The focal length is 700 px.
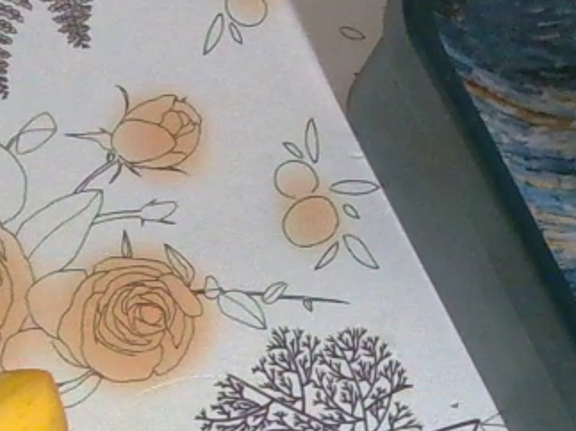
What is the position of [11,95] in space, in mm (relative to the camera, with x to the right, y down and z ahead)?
(-59, -26, 158)

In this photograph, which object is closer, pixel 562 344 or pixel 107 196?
pixel 562 344

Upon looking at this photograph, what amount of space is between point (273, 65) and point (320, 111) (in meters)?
0.01

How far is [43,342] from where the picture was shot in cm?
15.6

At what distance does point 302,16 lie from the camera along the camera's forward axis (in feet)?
0.53

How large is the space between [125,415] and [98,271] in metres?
0.03

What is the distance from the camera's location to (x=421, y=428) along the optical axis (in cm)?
15.9

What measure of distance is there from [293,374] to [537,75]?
0.303ft

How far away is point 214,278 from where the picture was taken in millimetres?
158

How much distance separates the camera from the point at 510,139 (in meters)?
0.09

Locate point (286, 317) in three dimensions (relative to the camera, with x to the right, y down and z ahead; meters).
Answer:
(0.000, 0.022, 0.158)

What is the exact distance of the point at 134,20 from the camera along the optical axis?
160 mm

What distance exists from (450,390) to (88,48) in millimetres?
112

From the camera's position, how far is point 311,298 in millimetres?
159

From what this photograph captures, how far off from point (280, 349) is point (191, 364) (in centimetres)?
1.9

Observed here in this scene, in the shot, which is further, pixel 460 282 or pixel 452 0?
pixel 460 282

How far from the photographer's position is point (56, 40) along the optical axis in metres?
0.16

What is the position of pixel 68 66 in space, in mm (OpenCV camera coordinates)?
(-48, -33, 159)

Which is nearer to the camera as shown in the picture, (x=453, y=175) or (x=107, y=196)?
(x=453, y=175)

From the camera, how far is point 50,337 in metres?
0.16
